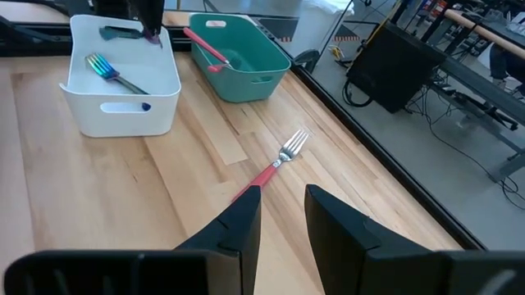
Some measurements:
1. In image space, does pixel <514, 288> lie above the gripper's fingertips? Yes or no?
No.
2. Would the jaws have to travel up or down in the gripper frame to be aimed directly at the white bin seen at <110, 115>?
Down.
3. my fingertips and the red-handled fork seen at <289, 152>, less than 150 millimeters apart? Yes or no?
No.
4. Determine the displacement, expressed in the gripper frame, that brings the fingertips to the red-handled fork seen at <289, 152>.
Right by 37 millimeters, down by 109 millimeters and forward by 326 millimeters.
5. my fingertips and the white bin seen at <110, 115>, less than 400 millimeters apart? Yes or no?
Yes.
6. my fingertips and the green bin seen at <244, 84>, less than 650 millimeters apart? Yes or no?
Yes.
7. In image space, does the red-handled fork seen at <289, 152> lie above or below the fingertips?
Above.
